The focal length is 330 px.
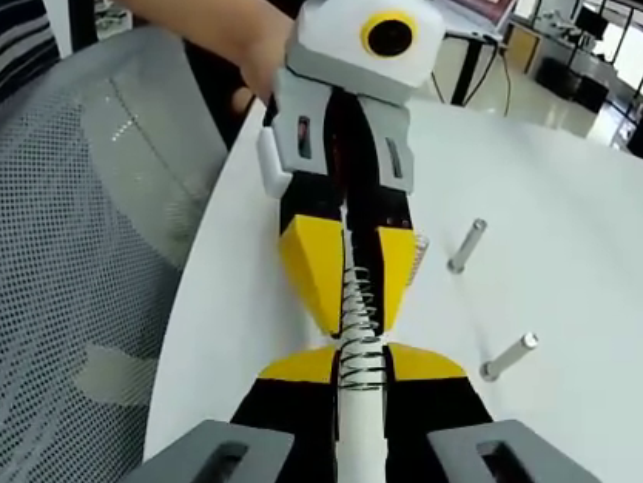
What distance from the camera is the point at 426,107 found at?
519mm

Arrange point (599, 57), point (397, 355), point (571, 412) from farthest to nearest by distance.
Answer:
1. point (599, 57)
2. point (571, 412)
3. point (397, 355)

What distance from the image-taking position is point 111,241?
0.738ft

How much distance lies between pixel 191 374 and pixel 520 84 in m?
4.697

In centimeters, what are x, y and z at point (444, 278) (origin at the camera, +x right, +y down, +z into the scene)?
(10.7, 3.4, 27.0)

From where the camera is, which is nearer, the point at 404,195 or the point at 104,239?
the point at 404,195

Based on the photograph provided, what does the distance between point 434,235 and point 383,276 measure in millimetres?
189

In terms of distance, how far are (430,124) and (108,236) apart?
0.465m

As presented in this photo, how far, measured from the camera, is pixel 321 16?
0.128 metres

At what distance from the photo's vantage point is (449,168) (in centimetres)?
38.9

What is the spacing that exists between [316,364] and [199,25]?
0.848ft

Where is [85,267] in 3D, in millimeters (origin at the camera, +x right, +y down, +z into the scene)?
(-179, 25, 199)

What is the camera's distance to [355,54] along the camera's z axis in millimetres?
141

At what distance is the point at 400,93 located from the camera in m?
0.167

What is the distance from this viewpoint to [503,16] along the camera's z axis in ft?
1.363

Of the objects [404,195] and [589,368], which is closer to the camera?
[404,195]

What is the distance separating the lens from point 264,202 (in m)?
0.313
